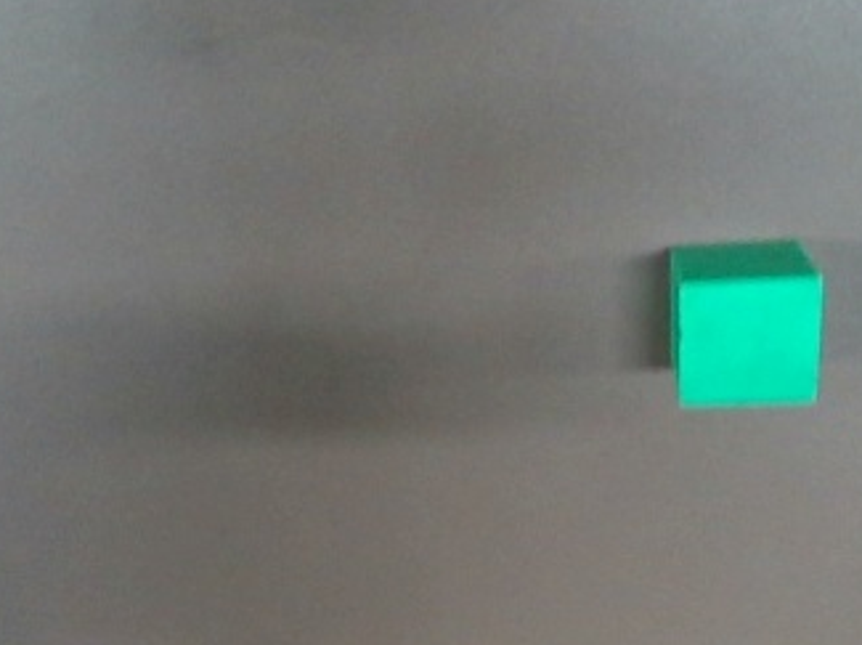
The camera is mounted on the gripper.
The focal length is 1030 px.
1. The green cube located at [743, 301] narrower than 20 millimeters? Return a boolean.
false
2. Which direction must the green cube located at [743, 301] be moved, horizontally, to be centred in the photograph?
left
